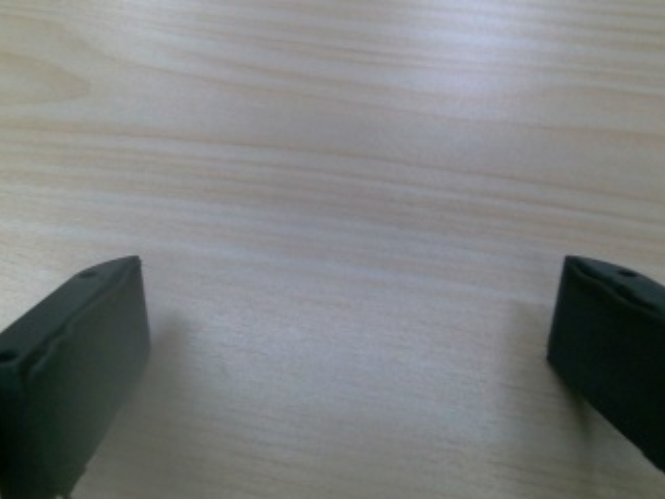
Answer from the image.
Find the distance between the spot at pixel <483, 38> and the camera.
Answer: about 5.9 in
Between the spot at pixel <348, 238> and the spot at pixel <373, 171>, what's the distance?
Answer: about 0.9 in
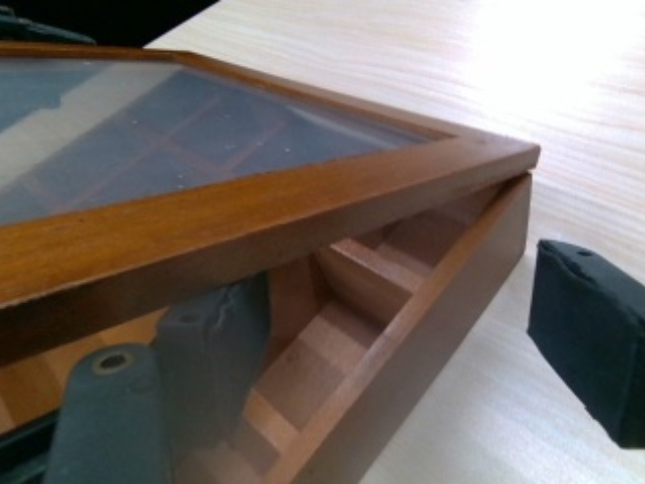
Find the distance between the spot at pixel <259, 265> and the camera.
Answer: about 3.2 in
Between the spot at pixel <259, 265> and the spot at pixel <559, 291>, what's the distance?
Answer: about 2.4 in
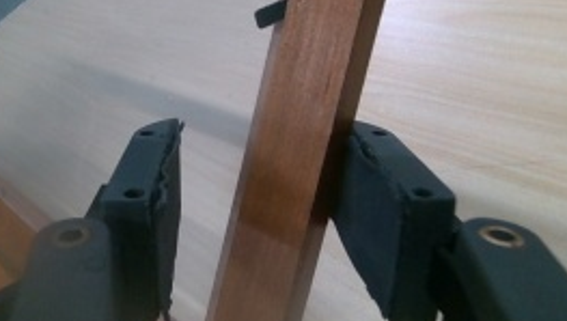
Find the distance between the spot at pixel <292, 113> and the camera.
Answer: about 3.7 in
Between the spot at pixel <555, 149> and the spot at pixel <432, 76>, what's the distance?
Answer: about 2.5 in
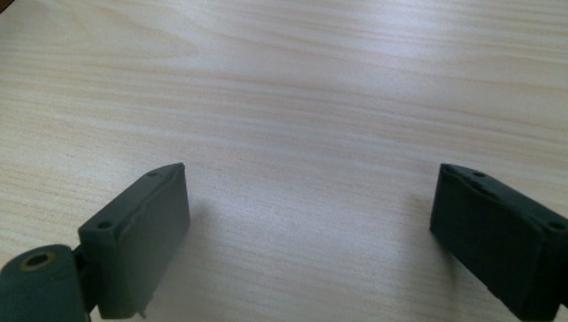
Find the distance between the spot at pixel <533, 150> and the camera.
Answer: about 4.6 in
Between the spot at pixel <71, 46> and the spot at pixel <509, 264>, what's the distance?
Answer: about 7.6 in
